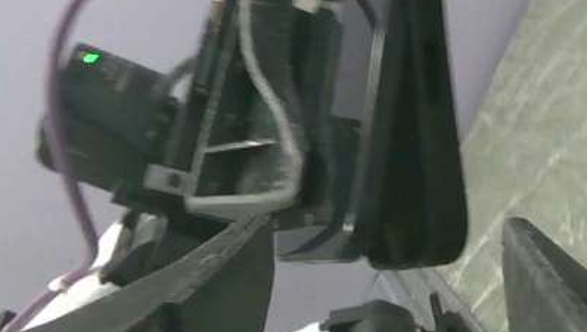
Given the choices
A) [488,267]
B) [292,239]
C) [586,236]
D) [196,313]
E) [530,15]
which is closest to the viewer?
[196,313]

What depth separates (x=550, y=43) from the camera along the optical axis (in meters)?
0.64

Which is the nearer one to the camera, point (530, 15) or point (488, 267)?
point (488, 267)

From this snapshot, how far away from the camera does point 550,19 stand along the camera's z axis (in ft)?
2.17

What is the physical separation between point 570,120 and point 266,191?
43.7 centimetres

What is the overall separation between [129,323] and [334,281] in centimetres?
76.4

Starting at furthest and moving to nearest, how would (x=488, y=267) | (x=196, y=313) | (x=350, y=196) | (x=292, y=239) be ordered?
(x=488, y=267), (x=292, y=239), (x=350, y=196), (x=196, y=313)

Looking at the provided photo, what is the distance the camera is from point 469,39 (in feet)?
2.50

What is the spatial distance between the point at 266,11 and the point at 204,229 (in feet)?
0.46

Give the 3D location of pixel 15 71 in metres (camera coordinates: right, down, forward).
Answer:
(-0.278, -0.097, 0.707)

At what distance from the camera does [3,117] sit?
717 mm

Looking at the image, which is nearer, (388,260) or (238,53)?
(388,260)

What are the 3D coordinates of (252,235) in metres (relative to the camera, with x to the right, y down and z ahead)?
(-0.008, 0.014, 0.134)

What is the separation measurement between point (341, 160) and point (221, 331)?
0.10m

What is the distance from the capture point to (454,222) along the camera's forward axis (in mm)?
193

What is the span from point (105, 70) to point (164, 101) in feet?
0.10

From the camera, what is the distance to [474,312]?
0.61 metres

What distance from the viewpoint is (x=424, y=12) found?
18.5 cm

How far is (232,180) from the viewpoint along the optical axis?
0.866ft

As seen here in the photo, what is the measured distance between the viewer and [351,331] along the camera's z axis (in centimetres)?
51.5

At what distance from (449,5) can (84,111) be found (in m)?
0.53

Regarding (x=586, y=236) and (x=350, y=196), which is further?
(x=586, y=236)

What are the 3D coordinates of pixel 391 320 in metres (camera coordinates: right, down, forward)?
(0.080, 0.125, 0.516)
